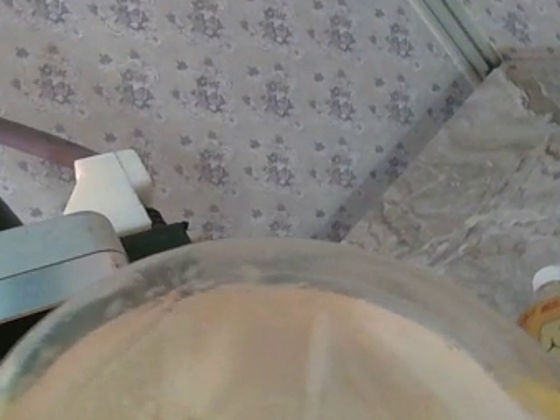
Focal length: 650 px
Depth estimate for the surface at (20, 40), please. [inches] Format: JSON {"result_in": 25.9}
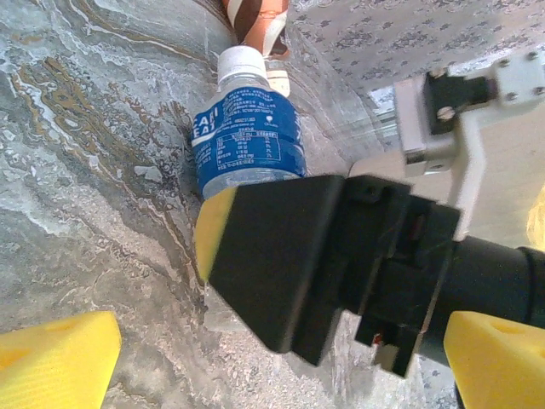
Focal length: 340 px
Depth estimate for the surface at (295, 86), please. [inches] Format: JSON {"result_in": 13.6}
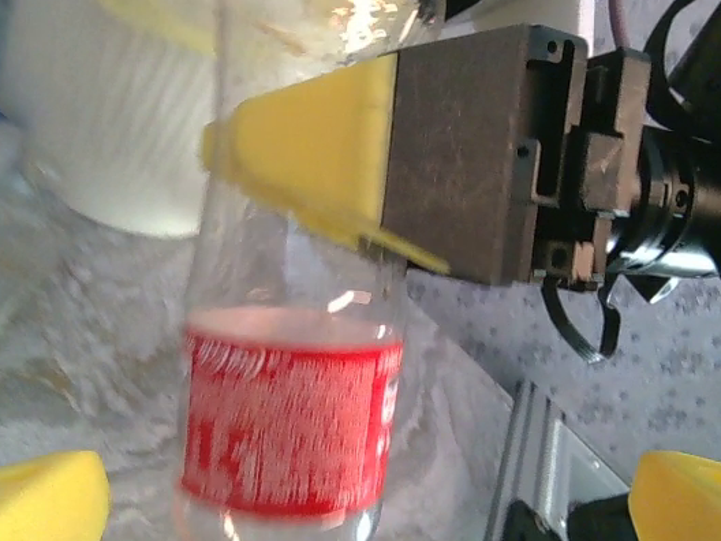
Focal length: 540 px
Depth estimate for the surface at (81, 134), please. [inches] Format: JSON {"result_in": 15.3}
